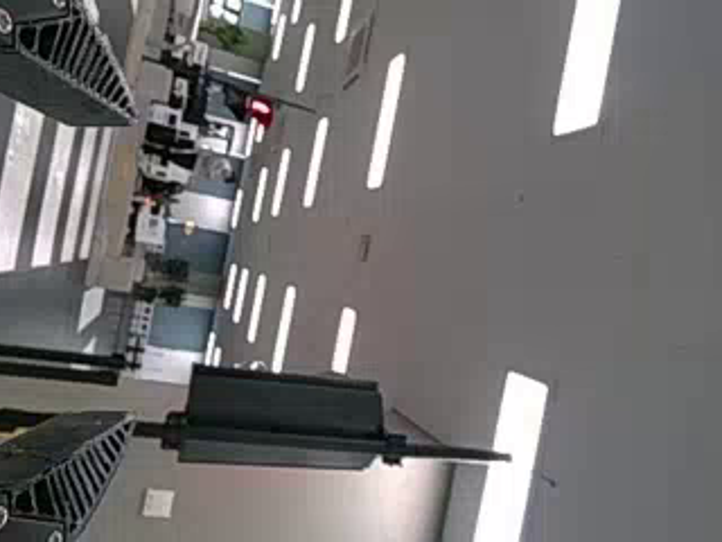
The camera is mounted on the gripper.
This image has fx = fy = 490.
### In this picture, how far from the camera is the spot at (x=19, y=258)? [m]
3.10 m

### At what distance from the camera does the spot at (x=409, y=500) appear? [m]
2.57 m

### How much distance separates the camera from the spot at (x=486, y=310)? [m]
2.70 m

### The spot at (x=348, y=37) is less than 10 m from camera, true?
yes

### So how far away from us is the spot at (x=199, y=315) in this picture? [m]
11.03 m

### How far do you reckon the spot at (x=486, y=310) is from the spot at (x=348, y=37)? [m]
4.62 m

